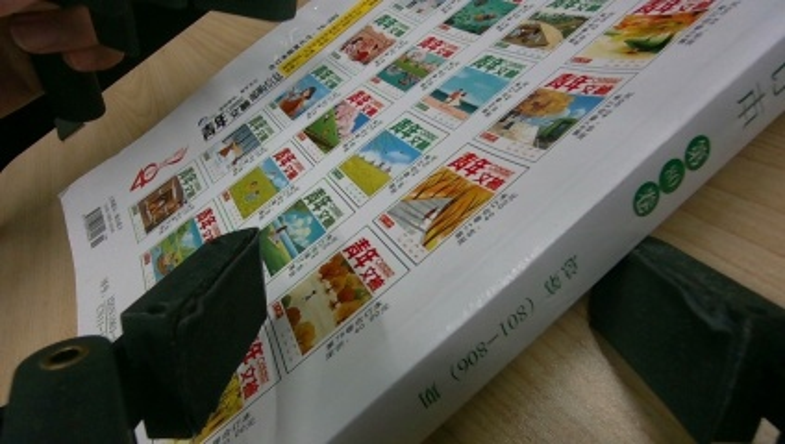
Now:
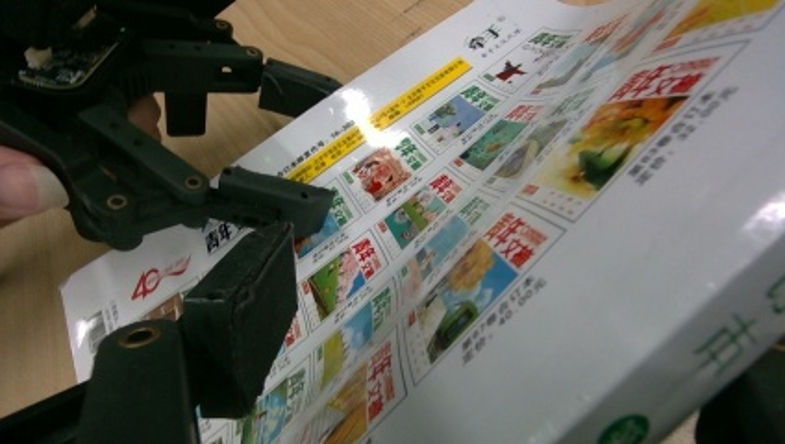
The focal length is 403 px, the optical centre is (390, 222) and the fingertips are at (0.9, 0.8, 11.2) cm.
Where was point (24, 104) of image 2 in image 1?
out of view
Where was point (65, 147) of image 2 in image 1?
out of view
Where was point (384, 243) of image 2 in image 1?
[380, 90]
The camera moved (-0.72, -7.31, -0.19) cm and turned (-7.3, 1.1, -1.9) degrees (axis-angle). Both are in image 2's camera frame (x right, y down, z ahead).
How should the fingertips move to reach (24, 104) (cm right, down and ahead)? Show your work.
In image 1: out of view, so can't triangulate
Depth ~ 12.9 cm
Right of the camera = (x - centre x) * depth / focal length = (24 - 390) * 12.9 / 403 = -11.7 cm
Down from the camera = (y - centre y) * depth / focal length = (104 - 222) * 12.9 / 403 = -3.8 cm
Offset = (right, down, depth) - fingertips = (-11.7, -3.8, 12.9) - (0.9, 0.8, 11.2) = (-12.6, -4.6, 1.7) cm
Between the fingers? no
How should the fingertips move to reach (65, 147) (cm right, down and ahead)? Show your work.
In image 1: out of view, so can't triangulate
Depth ~ 12.3 cm
Right of the camera = (x - centre x) * depth / focal length = (65 - 390) * 12.3 / 403 = -9.9 cm
Down from the camera = (y - centre y) * depth / focal length = (147 - 222) * 12.3 / 403 = -2.3 cm
Offset = (right, down, depth) - fingertips = (-9.9, -2.3, 12.3) - (0.9, 0.8, 11.2) = (-10.8, -3.1, 1.1) cm
Between the fingers? no
